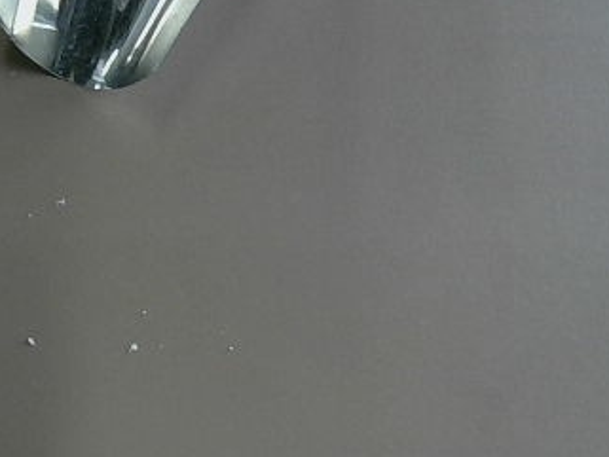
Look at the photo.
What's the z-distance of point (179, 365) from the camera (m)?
0.34 m

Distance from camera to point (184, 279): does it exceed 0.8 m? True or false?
false

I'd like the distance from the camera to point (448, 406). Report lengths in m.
0.35 m

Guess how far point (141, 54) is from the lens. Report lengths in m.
0.33 m

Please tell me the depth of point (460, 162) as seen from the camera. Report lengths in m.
0.36 m

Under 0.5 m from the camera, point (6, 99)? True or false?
true

